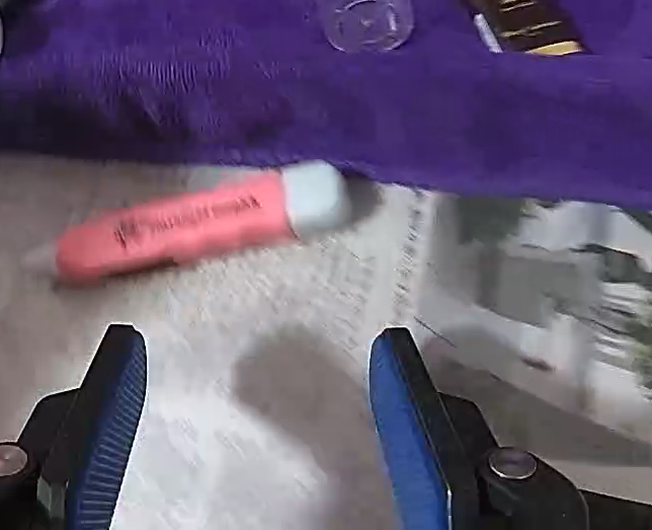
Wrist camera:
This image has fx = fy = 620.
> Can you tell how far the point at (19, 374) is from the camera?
Approximately 156mm.
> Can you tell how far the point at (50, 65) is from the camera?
Approximately 147mm.
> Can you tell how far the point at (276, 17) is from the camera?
Approximately 181mm.
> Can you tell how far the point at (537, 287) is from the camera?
Approximately 138mm.
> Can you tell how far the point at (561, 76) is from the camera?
Approximately 115mm.
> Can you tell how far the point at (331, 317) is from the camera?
Approximately 146mm.
